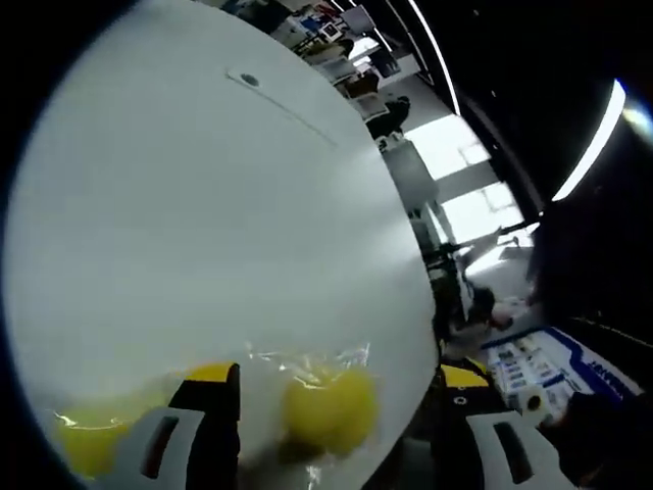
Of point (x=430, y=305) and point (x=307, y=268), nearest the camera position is point (x=307, y=268).
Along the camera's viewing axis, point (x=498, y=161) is 338.7 cm out.
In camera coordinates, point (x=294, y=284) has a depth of 19.7 cm.
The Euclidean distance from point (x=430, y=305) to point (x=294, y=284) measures 53.9 cm.
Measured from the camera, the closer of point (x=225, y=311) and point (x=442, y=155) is point (x=225, y=311).
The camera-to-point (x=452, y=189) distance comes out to 414.3 cm.
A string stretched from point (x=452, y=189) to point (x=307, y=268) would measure 502.3 cm.
